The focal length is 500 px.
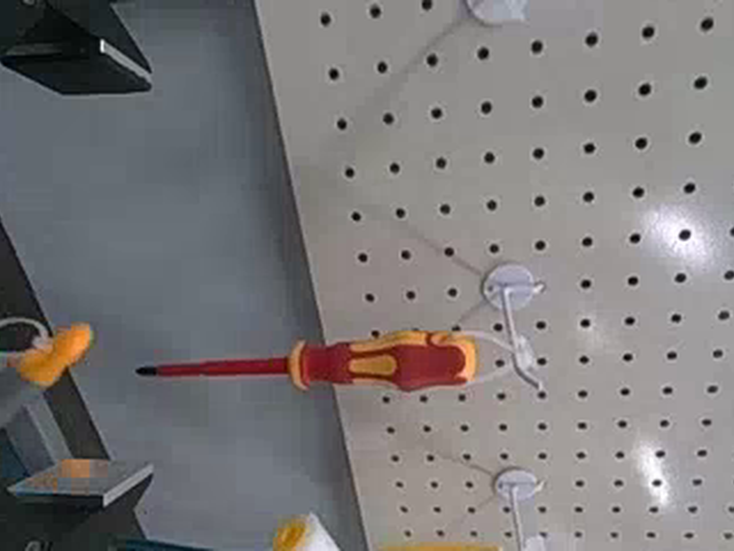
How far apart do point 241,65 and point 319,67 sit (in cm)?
6.5

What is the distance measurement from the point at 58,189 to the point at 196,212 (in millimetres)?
111

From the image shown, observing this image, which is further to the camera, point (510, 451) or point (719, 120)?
point (510, 451)

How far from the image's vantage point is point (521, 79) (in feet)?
0.907

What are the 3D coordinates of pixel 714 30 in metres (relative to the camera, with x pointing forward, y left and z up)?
(0.250, -0.182, 0.128)

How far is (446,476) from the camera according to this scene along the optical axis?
40.1 cm

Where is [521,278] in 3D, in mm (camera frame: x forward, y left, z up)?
(320, -101, -2)

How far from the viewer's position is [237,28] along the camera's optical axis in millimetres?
320

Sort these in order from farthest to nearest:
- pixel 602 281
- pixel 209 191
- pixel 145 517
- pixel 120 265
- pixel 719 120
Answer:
1. pixel 145 517
2. pixel 120 265
3. pixel 209 191
4. pixel 602 281
5. pixel 719 120

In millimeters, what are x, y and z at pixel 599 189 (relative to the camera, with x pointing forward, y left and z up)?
(292, -140, 52)

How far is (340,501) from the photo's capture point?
475 millimetres

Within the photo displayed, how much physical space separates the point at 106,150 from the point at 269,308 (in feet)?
0.540

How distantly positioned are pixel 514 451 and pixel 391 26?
1.023 feet

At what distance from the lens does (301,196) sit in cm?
32.8

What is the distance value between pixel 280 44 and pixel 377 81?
0.060m

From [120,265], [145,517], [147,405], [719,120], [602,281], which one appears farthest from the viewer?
[145,517]

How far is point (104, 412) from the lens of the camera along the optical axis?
1.576ft

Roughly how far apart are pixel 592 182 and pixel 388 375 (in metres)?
0.167

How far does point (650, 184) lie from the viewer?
0.936 feet

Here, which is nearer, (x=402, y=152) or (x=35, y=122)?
(x=402, y=152)

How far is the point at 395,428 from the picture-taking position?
390 mm

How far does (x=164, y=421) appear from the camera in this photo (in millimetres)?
471

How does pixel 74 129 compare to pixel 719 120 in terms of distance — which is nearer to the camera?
pixel 719 120
